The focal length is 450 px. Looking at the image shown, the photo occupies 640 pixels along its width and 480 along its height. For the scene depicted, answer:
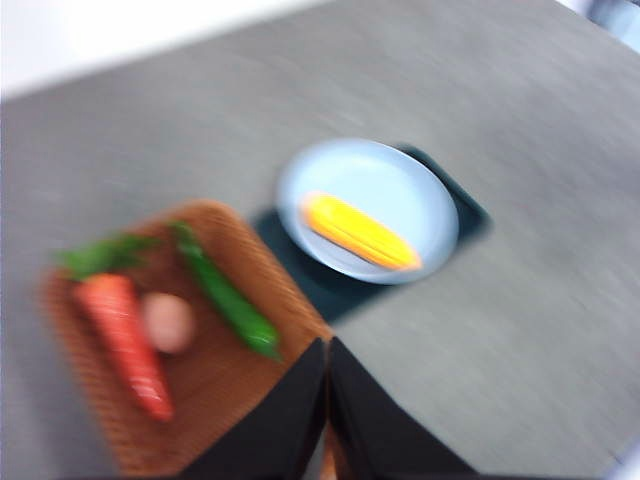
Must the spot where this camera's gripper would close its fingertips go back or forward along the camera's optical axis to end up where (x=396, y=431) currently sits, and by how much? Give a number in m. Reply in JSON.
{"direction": "back", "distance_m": 0.047}

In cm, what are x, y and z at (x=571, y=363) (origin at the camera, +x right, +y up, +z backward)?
(26.2, -13.2, -49.1)

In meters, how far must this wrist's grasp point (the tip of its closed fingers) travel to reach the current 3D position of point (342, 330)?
0.372

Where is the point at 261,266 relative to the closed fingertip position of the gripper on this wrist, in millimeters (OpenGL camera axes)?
(-67, 4, -328)

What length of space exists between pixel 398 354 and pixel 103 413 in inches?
11.00

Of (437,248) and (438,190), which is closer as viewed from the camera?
(437,248)

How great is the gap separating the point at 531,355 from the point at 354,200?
273mm

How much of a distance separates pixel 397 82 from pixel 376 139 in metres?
0.138

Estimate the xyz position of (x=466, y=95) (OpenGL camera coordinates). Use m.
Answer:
(0.224, 0.234, -0.734)

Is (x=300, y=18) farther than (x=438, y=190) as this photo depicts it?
Yes

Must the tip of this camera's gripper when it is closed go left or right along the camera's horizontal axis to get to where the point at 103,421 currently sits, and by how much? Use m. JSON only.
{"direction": "left", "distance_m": 0.179}

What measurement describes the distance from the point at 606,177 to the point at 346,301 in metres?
0.439

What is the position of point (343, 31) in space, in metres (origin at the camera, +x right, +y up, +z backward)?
(0.028, 0.369, -0.805)

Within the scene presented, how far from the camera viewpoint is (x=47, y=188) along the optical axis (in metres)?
0.566

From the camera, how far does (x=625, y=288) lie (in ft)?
1.812

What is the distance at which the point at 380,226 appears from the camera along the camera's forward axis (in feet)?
1.752

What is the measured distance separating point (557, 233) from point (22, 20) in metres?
0.751

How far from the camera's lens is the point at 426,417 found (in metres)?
0.446

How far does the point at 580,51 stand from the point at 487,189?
1.391ft

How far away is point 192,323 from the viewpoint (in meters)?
0.467

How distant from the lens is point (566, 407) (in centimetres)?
46.5

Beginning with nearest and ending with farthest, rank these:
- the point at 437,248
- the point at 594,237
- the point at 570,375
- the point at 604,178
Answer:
1. the point at 570,375
2. the point at 437,248
3. the point at 594,237
4. the point at 604,178

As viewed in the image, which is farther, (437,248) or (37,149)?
(37,149)

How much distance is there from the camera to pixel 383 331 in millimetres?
493

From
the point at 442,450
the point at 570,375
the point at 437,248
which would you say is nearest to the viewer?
the point at 442,450

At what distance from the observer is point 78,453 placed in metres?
0.406

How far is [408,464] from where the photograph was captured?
0.068 m
